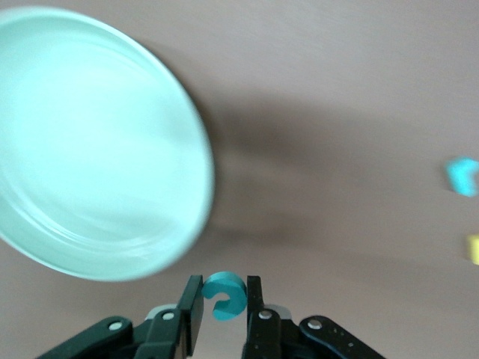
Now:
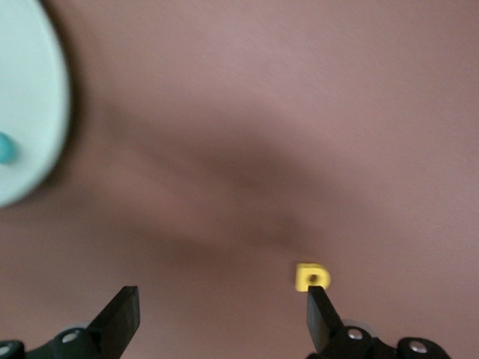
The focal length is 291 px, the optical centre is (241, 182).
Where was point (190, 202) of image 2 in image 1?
[345, 210]
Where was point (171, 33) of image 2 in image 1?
[291, 46]
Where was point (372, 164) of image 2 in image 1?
out of view
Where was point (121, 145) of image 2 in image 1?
[263, 175]
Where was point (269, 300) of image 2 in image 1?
[450, 285]
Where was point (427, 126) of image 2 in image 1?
out of view
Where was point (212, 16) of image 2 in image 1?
[331, 13]
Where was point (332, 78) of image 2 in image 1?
out of view
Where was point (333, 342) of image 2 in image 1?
on the gripper
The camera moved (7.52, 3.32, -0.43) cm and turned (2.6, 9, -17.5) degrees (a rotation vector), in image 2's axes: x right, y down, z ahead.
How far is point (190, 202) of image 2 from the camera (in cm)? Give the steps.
Match in image 1: (345, 210)
Lens distortion: small
Without the rotation = (345, 210) rotated by (-2.6, -9, 17.5) degrees = (282, 244)
Parallax in x = 282 − 190 = 92 px
Pixels from centre = 282 − 241 = 41 px
Depth = (focal length × move right − pixels from centre × move ahead) ÷ parallax = (291 × 7.52 − 41 × (-0.43)) ÷ 92 = (2188.32 − (-17.63)) ÷ 92 = 2205.95 ÷ 92 = 24.0 cm
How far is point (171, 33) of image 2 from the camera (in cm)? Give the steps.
Match in image 1: (291, 46)
Lens distortion: small
Without the rotation = (291, 46) rotated by (-2.6, -9, 17.5) degrees = (280, 78)
Parallax in x = 280 − 171 = 109 px
Pixels from centre = 280 − 241 = 39 px
Depth = (focal length × move right − pixels from centre × move ahead) ÷ parallax = (291 × 7.52 − 39 × (-0.43)) ÷ 109 = (2188.32 − (-16.77)) ÷ 109 = 2205.09 ÷ 109 = 20.2 cm
